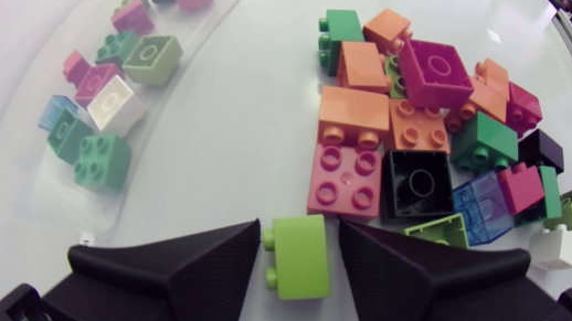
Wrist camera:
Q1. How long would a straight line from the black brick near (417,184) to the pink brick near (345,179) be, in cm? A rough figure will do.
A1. 4 cm.

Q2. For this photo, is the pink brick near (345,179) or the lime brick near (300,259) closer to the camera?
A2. The lime brick.

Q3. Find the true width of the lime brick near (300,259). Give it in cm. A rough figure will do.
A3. 2 cm.

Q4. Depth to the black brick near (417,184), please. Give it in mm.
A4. 109 mm.

